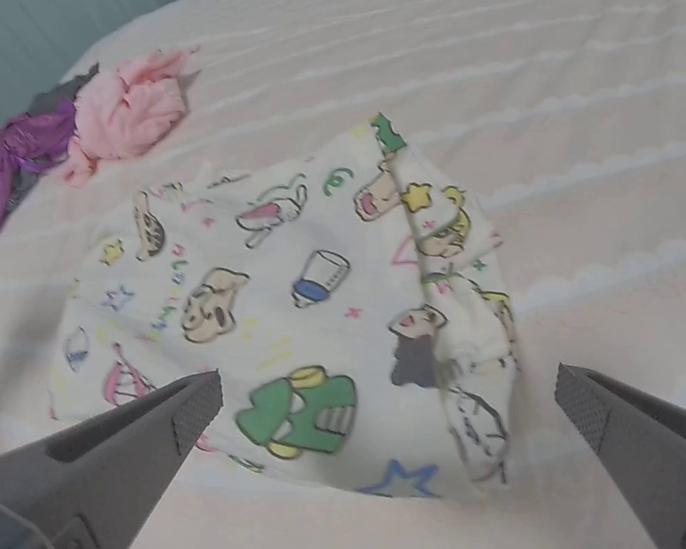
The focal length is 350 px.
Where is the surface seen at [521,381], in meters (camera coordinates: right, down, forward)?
(0.090, 0.058, 0.170)

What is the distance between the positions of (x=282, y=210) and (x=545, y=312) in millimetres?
173

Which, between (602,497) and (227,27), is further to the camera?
(227,27)

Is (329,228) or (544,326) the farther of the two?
(329,228)

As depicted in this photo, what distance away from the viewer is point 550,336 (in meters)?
0.175

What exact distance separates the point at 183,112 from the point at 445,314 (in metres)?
0.431

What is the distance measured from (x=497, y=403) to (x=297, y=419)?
0.298 feet

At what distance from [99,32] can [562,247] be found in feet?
6.899

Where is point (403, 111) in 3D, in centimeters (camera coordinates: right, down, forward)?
(5.4, -14.8, 29.8)

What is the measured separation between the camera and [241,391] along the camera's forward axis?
16.5cm

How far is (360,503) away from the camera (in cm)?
16.8

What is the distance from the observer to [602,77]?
0.799 ft

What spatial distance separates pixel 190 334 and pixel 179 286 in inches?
1.67

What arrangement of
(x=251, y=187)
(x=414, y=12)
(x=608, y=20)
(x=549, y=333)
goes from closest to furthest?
1. (x=549, y=333)
2. (x=251, y=187)
3. (x=608, y=20)
4. (x=414, y=12)

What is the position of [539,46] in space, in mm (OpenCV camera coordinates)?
(208, -235, 289)

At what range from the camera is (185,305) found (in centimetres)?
21.0

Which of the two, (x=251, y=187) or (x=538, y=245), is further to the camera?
(x=251, y=187)

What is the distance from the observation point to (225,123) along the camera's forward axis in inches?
14.99

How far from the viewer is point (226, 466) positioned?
0.644 ft

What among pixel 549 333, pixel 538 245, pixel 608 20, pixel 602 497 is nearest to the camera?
pixel 602 497

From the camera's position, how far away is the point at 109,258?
0.256 m

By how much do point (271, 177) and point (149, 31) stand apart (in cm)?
107.6

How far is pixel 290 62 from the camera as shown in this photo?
41.9 cm
